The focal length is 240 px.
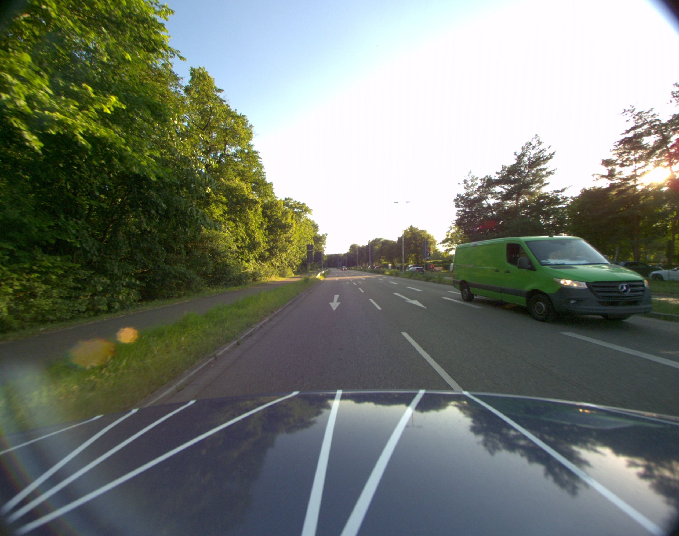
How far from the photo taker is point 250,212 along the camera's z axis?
19.3m

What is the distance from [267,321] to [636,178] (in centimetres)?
4592

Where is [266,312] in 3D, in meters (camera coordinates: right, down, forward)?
(-2.52, 1.51, 8.37)

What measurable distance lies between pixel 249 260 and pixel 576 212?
47667 mm

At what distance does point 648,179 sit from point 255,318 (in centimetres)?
4359

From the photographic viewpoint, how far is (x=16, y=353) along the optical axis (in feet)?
15.2

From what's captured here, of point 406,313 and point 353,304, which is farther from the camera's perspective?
point 353,304

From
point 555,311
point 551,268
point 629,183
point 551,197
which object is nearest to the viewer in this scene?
point 555,311

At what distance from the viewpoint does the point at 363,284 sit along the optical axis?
844 inches

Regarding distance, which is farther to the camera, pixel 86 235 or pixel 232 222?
pixel 232 222

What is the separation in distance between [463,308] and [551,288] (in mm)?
3002

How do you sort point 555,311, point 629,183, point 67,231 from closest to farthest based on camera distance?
point 555,311
point 67,231
point 629,183

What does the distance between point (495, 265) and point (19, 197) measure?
42.3ft

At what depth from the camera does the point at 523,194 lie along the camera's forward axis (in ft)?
87.2

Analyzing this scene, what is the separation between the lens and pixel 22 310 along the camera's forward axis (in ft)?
19.3

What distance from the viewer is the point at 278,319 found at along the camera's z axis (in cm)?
813

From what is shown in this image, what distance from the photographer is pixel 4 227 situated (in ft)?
17.9

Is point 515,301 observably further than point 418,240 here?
No

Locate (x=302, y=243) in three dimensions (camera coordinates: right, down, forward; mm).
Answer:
(-6708, -4457, 43868)

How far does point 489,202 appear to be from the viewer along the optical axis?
29620mm

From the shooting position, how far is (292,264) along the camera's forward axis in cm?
4136

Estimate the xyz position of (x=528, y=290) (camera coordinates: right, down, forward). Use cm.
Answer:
(501, 60, 648)

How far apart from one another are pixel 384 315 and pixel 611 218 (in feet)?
151
